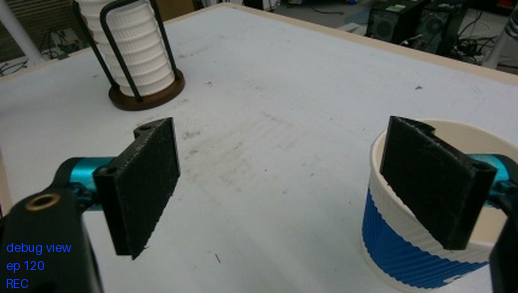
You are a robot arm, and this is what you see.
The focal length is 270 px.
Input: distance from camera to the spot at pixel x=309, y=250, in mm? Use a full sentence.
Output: In camera coordinates, the spot at pixel x=309, y=250 has a depth of 197 mm.
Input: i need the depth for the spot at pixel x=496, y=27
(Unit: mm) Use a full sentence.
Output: The spot at pixel x=496, y=27 appears at a camera distance of 1784 mm.
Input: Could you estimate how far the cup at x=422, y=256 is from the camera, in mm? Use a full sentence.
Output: The cup at x=422, y=256 appears at a camera distance of 128 mm.
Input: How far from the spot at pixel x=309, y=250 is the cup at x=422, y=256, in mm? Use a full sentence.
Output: The direct distance between the cup at x=422, y=256 and the spot at pixel x=309, y=250 works out to 84 mm.
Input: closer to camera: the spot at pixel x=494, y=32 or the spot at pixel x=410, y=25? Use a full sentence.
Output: Of the spot at pixel x=494, y=32 and the spot at pixel x=410, y=25, the camera is closer to the spot at pixel x=410, y=25.
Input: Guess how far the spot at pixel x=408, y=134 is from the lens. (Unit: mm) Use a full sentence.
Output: The camera depth at the spot at pixel x=408, y=134 is 91 mm.
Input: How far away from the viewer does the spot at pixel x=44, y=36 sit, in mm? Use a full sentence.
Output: The estimated depth of the spot at pixel x=44, y=36 from the camera is 2066 mm.
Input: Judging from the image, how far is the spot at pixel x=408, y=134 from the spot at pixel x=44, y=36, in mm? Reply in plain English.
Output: Straight-line distance, the spot at pixel x=408, y=134 to the spot at pixel x=44, y=36: 2760 mm.
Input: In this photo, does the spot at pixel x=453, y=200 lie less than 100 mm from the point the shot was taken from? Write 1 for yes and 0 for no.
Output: 1
